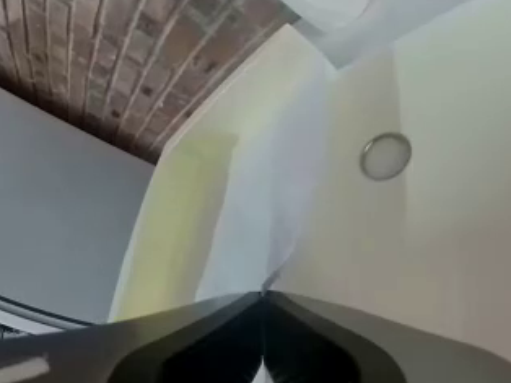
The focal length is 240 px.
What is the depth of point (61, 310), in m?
0.47
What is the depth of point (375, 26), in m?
0.17
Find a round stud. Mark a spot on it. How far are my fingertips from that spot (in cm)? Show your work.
Where the fingertips would meet: at (253, 293), depth ≈ 10.7 cm
Round stud: at (384, 157), depth ≈ 12.4 cm
Ahead = object depth − fingertip depth = 12.4 − 10.7 = 1.7 cm
Right of the fingertips ≈ 6.9 cm
Down from the fingertips ≈ -6.4 cm
Distance = √(ahead² + right² + down²) = √(1.7² + 6.9² + (-6.4)²) = 9.6 cm
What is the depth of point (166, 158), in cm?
29.7
